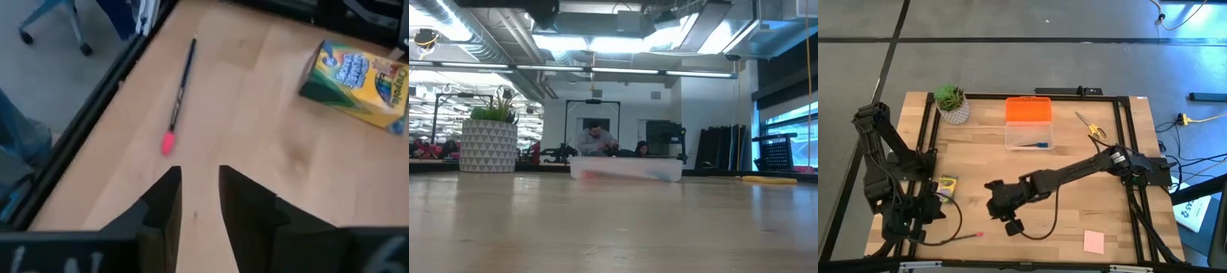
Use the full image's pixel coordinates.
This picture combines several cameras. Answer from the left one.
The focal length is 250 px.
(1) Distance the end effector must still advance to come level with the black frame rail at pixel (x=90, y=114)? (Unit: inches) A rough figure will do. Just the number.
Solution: 7
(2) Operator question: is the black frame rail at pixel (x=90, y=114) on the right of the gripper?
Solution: no
